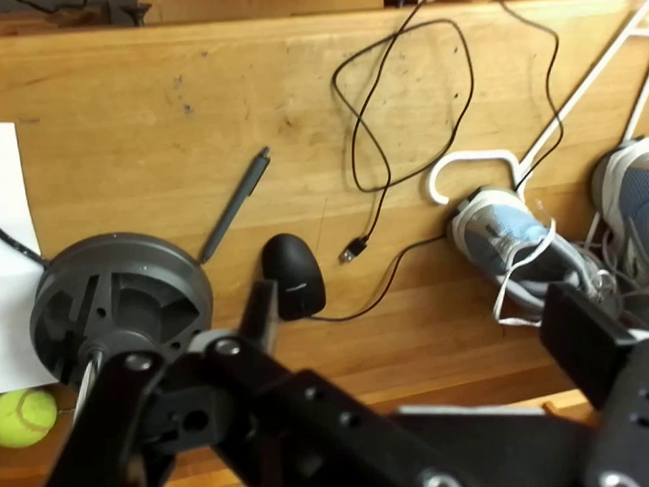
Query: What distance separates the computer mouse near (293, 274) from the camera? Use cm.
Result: 51.6 cm.
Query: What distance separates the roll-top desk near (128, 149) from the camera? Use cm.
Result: 44.6 cm.
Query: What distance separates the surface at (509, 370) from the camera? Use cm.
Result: 71.3 cm.
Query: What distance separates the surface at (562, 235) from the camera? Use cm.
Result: 61.6 cm.
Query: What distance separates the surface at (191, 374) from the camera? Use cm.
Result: 11.2 cm.
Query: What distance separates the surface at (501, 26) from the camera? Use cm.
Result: 47.5 cm.
